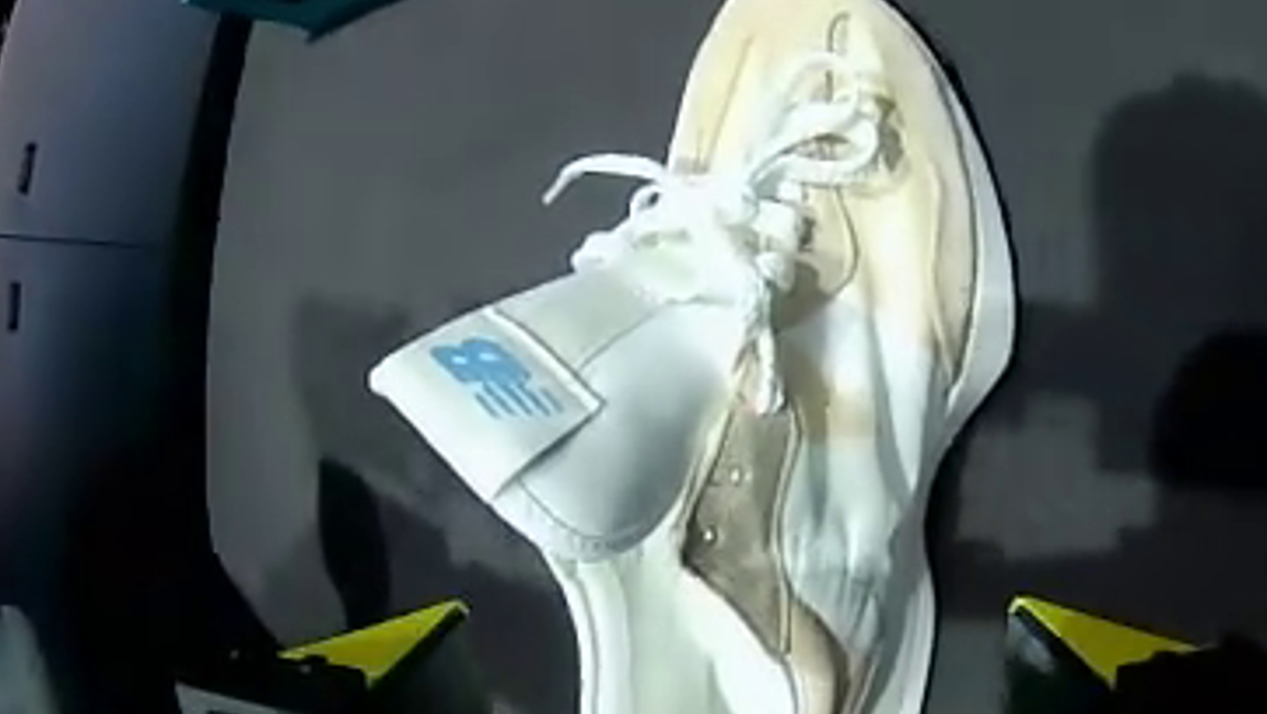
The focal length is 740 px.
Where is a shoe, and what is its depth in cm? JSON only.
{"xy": [712, 418], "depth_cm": 16.2}
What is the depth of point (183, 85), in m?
1.78
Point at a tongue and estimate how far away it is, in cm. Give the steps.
Location: (572, 400)
Endpoints: (502, 302), (685, 485)
Size in pixels = √((685 - 502)² + (485 - 302)²) = 259 px
True size ≈ 5.5 cm
Depth = focal length × true size / size in pixels = 740 × 5.5 / 259 = 15.7 cm
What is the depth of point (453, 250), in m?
0.41
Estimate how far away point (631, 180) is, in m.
0.33
